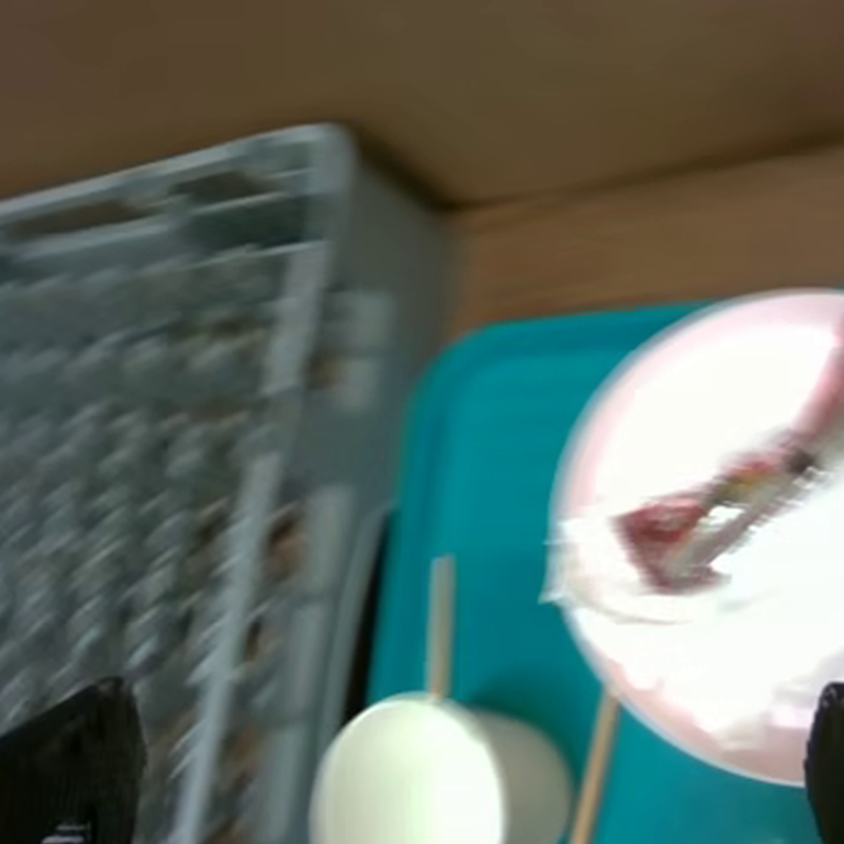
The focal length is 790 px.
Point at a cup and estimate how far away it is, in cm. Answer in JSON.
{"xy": [443, 781], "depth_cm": 27.0}
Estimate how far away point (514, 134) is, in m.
0.386
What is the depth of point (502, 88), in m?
0.356
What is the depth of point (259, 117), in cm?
40.1
